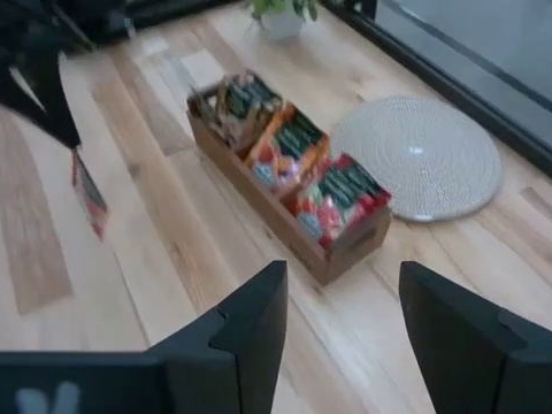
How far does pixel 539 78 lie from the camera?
1.78m

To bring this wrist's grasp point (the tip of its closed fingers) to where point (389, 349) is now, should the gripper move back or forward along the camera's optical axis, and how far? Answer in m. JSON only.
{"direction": "forward", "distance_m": 0.197}

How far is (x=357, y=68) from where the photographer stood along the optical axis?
53.3cm

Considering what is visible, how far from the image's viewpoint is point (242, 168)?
1.215ft

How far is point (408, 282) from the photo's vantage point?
9.5cm

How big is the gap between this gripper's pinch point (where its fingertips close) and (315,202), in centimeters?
23.4

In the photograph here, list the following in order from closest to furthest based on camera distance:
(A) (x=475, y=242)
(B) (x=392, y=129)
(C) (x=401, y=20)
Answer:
1. (A) (x=475, y=242)
2. (B) (x=392, y=129)
3. (C) (x=401, y=20)

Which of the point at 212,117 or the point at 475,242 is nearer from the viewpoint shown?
the point at 475,242

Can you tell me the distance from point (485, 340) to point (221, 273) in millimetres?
310

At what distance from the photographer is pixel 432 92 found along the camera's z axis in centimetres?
49.3

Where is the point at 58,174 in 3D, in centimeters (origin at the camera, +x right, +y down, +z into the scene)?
(-24.5, -3.7, 44.1)

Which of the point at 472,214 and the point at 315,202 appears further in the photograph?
the point at 472,214

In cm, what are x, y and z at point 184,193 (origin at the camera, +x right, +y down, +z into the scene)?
(-9.8, -1.4, 41.5)

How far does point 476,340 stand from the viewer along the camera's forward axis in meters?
0.06

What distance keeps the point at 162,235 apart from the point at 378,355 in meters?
0.23

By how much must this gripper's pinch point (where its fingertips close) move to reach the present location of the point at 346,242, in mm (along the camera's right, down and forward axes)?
(38, 9, 194)

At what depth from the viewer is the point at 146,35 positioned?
609mm

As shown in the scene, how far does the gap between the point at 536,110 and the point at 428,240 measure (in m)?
1.75

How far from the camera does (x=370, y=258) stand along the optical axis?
0.35 meters

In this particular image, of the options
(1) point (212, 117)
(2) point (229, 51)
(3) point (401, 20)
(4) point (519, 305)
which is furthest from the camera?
(3) point (401, 20)

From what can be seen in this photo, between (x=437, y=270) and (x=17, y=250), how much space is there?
40.8 centimetres

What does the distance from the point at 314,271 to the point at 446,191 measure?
172 mm

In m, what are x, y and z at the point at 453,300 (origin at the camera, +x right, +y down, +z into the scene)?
(0.037, 0.020, 0.075)

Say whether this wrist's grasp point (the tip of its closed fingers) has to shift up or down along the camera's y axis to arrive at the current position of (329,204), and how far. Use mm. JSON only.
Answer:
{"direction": "up", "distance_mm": 22}

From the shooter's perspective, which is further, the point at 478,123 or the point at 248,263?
the point at 478,123

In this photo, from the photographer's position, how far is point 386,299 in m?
0.33

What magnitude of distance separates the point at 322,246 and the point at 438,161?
0.19 m
